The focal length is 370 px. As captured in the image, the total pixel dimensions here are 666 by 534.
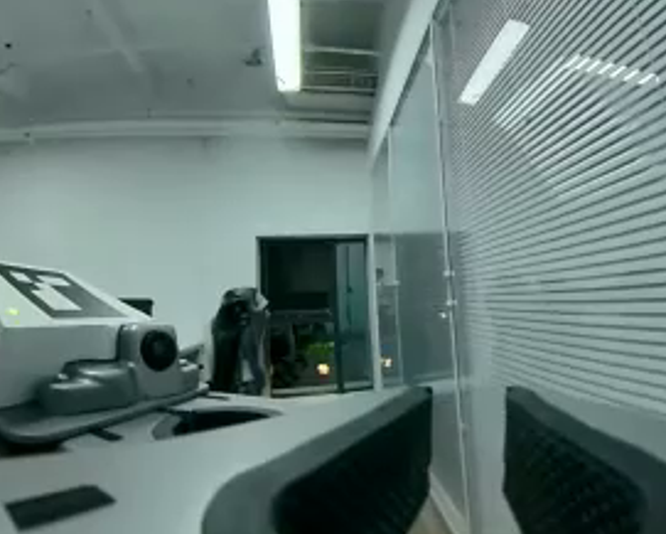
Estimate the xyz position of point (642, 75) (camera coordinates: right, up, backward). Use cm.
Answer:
(46.4, 29.6, -38.9)

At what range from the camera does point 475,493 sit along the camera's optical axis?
1.278 metres

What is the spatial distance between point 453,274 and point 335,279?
2.977 metres

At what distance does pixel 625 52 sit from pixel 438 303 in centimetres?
130.4

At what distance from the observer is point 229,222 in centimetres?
407.0

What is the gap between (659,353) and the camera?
16.62 inches

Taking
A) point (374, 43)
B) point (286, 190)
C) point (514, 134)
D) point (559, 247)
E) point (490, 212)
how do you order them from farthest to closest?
point (286, 190)
point (374, 43)
point (490, 212)
point (514, 134)
point (559, 247)

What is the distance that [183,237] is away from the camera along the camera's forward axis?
13.259 ft

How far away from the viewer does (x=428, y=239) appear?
1.721m

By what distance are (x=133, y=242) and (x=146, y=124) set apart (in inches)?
47.77

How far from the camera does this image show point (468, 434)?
132.3 cm

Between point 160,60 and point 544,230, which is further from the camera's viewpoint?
point 160,60

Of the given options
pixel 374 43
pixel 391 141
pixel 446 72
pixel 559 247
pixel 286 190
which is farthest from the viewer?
pixel 286 190

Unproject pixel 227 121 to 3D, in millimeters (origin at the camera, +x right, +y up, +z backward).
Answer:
(-1155, 1459, -3823)

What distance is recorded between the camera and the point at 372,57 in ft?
10.836

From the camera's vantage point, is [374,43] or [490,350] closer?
[490,350]

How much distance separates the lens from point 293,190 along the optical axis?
4093 mm

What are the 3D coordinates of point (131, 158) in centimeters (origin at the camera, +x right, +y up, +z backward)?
(-223.9, 108.7, -398.9)

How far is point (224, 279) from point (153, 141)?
1.676m

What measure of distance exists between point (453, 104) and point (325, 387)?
368.8cm

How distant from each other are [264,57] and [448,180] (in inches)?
82.32

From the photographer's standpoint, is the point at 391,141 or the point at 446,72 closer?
the point at 446,72

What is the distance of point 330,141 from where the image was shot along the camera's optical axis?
409.2cm
